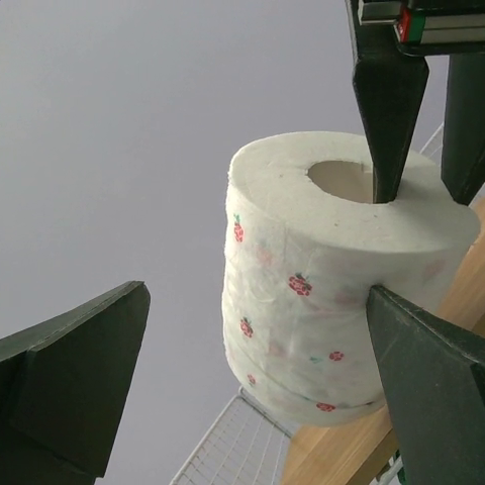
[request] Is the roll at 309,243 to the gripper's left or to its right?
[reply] Relative to the end effector, the roll at 309,243 falls on the right.
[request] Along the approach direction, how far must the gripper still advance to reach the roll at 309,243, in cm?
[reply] Only counting the approach direction, the roll at 309,243 is forward of the fingertip plane by 0.9cm.
